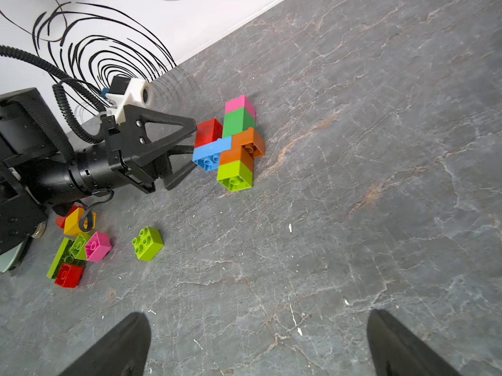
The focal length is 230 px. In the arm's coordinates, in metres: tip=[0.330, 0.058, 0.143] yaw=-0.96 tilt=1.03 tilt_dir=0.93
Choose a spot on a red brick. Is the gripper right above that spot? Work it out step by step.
Red brick: pixel (208, 132)
Going straight down, the gripper lands at: (333, 323)
Gap right in the image ≈ -0.132 m
Gap up in the image ≈ 0.218 m
Image right, in the arm's axes = (cos(yaw), sin(yaw)) = (cos(-0.96), sin(-0.96)) = (0.574, -0.819)
Image up, in the arm's axes = (-sin(yaw), cos(yaw)) = (0.819, 0.574)
Move = gap right · image right + gap up · image up = -0.132 · (0.574, -0.819) + 0.218 · (0.819, 0.574) = (0.103, 0.233) m
Target = tip + move = (0.330, 0.058) + (0.103, 0.233) = (0.433, 0.291) m
Length of the move = √(0.103² + 0.233²) = 0.255 m
Lined up (within 0.02 m)? 0.255 ≥ 0.02, so no
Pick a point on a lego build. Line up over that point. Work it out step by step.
Lego build: pixel (231, 144)
Going straight down, the gripper lands at: (333, 323)
Gap right in the image ≈ -0.091 m
Gap up in the image ≈ 0.185 m
Image right, in the arm's axes = (cos(yaw), sin(yaw)) = (cos(-0.96), sin(-0.96)) = (0.574, -0.819)
Image up, in the arm's axes = (-sin(yaw), cos(yaw)) = (0.819, 0.574)
Move = gap right · image right + gap up · image up = -0.091 · (0.574, -0.819) + 0.185 · (0.819, 0.574) = (0.099, 0.181) m
Target = tip + move = (0.330, 0.058) + (0.099, 0.181) = (0.429, 0.239) m
Length of the move = √(0.099² + 0.181²) = 0.206 m
Lined up before moving (within 0.02 m)? 0.206 ≥ 0.02, so no
